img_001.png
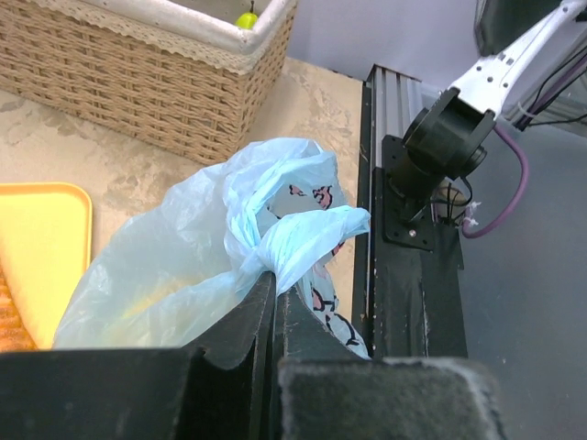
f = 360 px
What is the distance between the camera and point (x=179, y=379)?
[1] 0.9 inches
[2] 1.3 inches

2

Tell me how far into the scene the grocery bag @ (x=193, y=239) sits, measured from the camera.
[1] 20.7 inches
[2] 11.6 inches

2

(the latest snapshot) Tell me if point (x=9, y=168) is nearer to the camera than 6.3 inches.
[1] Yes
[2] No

2

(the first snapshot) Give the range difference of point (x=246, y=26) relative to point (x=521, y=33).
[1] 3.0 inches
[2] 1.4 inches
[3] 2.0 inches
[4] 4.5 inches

4

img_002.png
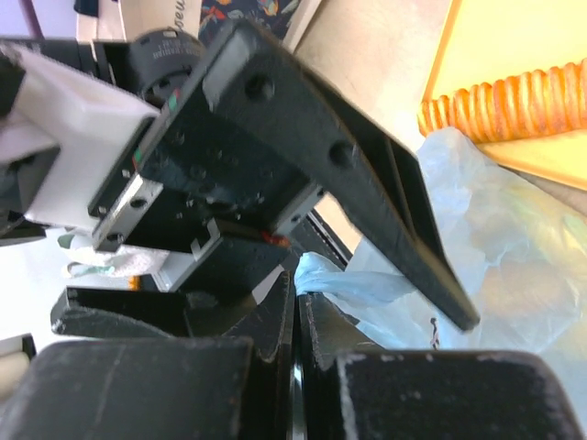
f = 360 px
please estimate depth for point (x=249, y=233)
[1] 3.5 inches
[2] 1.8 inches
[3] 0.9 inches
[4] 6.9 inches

4

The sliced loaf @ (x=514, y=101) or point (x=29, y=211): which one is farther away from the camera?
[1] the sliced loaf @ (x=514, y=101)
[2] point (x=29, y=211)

1

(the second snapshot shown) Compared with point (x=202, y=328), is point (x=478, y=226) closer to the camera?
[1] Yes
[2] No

2

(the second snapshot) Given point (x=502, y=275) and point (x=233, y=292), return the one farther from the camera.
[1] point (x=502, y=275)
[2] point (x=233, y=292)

1

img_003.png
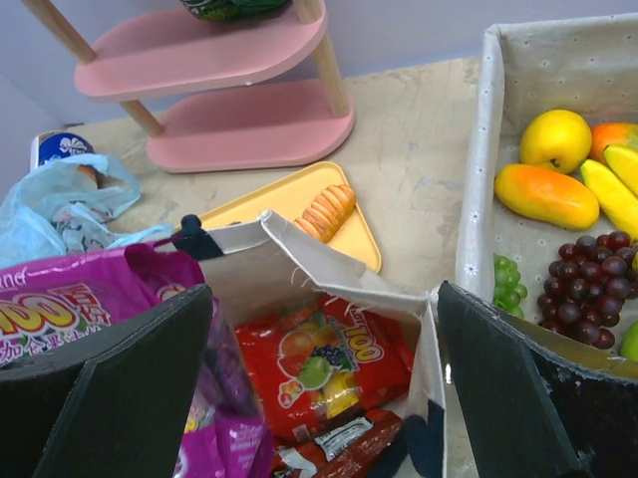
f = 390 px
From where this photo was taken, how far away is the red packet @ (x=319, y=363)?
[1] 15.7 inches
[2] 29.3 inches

1

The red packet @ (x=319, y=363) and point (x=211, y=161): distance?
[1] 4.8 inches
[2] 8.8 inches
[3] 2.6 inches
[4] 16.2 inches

4

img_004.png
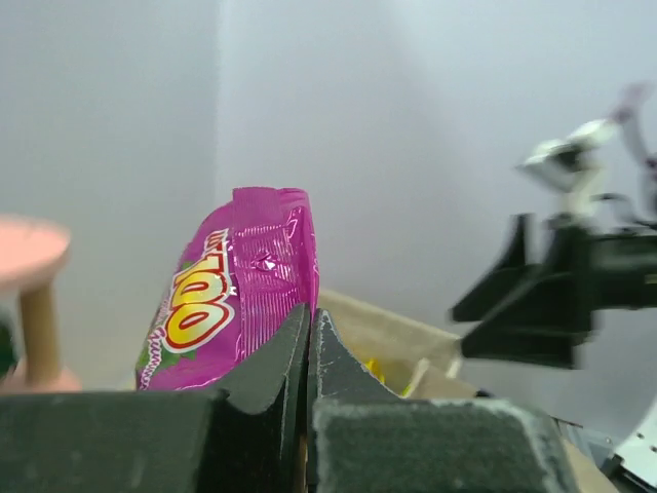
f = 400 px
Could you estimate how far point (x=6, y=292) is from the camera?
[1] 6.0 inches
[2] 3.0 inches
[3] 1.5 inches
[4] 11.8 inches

4

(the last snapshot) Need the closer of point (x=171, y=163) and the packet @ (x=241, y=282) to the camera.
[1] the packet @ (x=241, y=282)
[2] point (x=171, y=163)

1

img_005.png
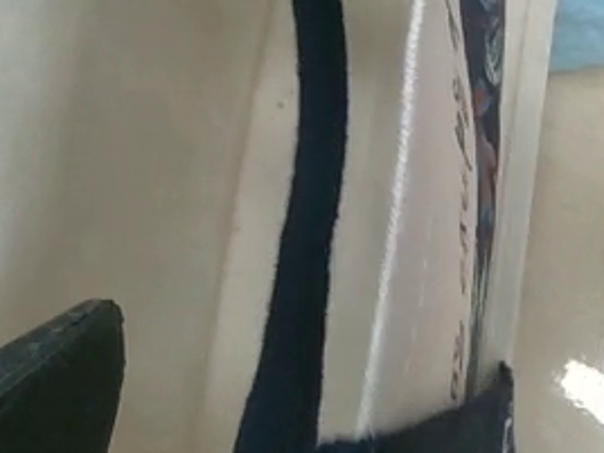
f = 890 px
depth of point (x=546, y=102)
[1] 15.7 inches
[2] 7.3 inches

1

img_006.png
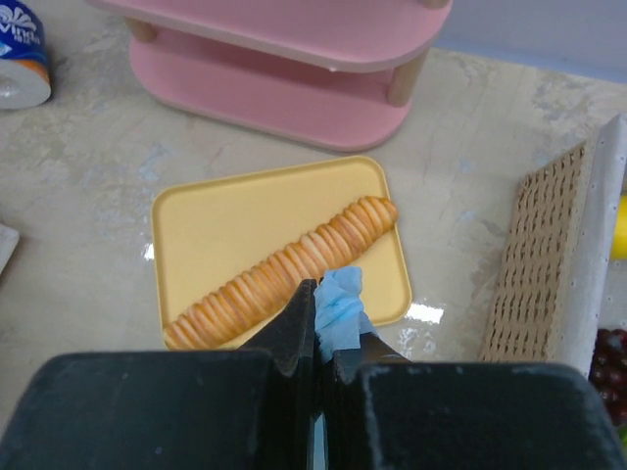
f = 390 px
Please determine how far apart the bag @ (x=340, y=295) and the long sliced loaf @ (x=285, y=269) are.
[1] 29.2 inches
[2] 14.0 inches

2

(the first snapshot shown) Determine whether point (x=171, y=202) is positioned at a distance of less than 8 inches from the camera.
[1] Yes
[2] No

2

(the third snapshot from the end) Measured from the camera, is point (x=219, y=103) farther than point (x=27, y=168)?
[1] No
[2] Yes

2

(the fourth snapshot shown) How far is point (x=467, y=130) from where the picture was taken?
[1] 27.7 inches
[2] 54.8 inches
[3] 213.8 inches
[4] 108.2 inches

1

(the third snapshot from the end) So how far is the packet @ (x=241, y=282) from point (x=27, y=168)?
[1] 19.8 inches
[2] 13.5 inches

1

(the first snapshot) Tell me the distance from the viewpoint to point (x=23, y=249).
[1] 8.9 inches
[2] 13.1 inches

2

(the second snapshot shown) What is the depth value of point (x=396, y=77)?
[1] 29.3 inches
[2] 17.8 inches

2

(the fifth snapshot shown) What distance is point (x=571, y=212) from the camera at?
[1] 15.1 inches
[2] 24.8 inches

1

